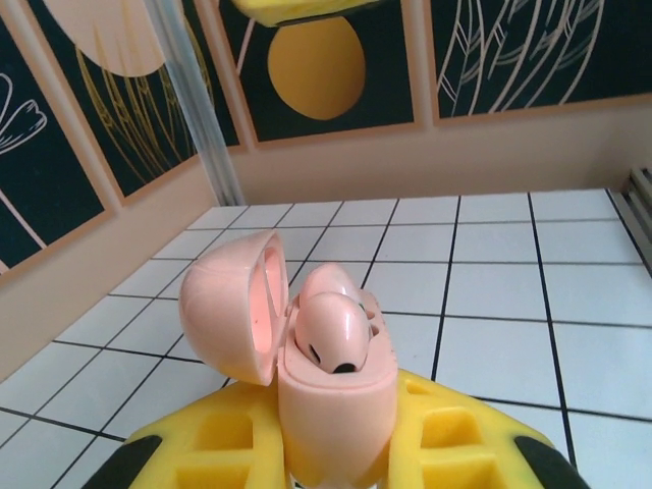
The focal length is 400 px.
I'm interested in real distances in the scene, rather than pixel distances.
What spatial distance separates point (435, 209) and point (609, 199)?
0.766 feet

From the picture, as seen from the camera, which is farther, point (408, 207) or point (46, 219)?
point (408, 207)

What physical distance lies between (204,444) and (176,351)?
43.6cm

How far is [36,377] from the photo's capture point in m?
0.480

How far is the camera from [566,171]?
639 millimetres

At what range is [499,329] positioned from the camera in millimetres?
391

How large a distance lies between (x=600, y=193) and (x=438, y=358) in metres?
0.387

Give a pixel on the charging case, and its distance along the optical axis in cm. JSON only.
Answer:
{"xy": [336, 408], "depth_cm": 6.0}

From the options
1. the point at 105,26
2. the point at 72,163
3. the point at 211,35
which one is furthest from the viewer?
the point at 211,35

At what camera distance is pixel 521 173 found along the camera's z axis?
2.179ft

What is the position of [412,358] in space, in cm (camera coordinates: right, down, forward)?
(8.4, 10.6, 38.4)

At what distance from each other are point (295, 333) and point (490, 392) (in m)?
0.317

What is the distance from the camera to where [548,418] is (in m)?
0.304

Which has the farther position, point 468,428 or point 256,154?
point 256,154

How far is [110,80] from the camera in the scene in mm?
629

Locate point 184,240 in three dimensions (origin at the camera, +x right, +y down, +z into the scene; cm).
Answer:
(-25.2, -1.1, 72.8)

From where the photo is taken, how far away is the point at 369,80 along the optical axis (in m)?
0.674

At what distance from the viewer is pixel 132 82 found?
0.669 m
